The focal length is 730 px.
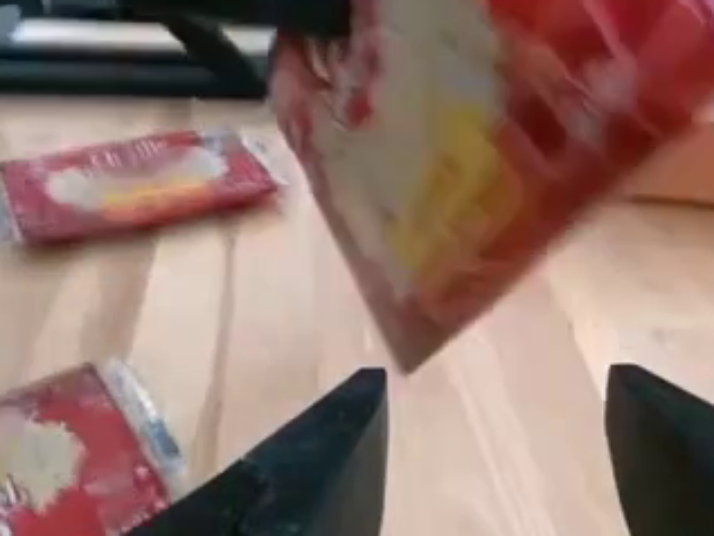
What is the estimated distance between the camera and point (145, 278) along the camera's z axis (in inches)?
16.45

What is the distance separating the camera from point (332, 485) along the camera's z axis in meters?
0.070

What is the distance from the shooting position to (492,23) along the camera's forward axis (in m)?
0.127

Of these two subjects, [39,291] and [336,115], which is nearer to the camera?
[336,115]

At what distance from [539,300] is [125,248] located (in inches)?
9.58

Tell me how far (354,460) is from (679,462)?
0.118ft

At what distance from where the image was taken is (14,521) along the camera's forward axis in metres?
0.275

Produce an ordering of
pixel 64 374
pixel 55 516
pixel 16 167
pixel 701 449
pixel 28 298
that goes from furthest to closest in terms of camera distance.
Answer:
pixel 16 167 → pixel 28 298 → pixel 64 374 → pixel 55 516 → pixel 701 449

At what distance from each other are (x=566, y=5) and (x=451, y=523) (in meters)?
0.229

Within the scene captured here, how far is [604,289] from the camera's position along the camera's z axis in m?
0.427

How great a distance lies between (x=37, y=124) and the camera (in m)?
0.564

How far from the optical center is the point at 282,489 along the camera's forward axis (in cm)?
6.8

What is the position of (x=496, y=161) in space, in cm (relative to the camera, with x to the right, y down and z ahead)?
(2.6, -2.0, 13.2)

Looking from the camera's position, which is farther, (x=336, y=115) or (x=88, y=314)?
(x=88, y=314)

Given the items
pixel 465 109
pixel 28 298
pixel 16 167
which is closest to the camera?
pixel 465 109

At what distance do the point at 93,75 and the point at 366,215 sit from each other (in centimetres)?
50.6

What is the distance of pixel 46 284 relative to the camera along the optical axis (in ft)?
1.341

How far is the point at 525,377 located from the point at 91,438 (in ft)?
0.662

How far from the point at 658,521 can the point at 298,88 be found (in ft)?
0.445

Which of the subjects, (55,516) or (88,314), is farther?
(88,314)

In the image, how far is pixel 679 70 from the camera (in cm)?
10.2

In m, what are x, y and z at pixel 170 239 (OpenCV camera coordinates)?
(-0.111, -0.017, 0.450)

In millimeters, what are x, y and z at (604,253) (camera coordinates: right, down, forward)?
(161, -9, 459)
